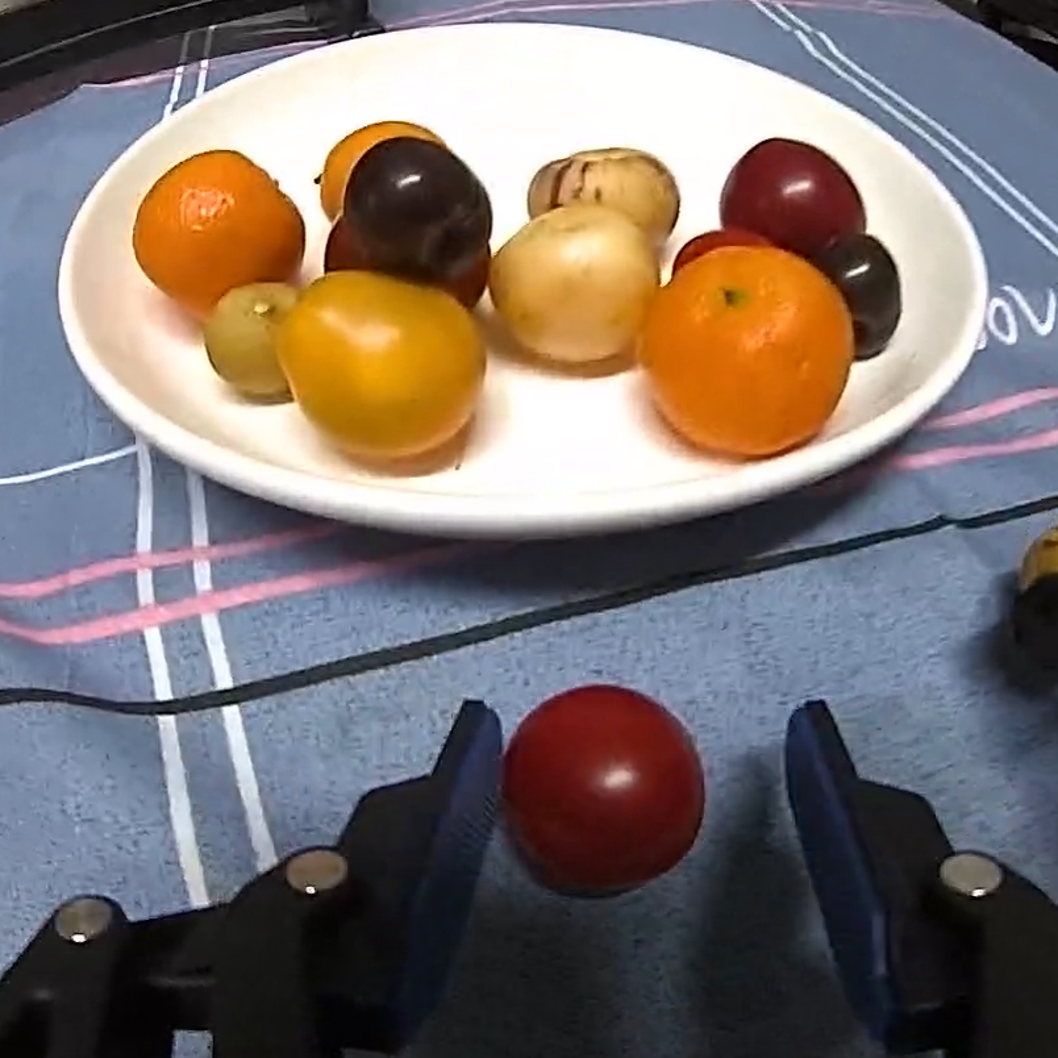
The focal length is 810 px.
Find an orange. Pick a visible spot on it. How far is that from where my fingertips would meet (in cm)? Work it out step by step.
Where the fingertips would meet: pixel (639, 723), depth ≈ 13.1 cm
Orange: pixel (746, 340), depth ≈ 15.2 cm
Ahead = object depth - fingertip depth = 15.2 - 13.1 = 2.1 cm
Right of the fingertips ≈ 2.0 cm
Down from the fingertips ≈ -6.8 cm
Total distance = sqrt(ahead^2 + right^2 + down^2) = sqrt(2.1^2 + 2.0^2 + (-6.8)^2) = 7.4 cm
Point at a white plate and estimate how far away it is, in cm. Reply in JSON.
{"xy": [557, 453], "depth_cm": 17.4}
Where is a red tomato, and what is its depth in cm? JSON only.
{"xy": [600, 773], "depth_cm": 11.3}
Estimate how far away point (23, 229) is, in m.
0.214
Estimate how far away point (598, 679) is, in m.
0.148
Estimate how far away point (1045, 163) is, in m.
0.313
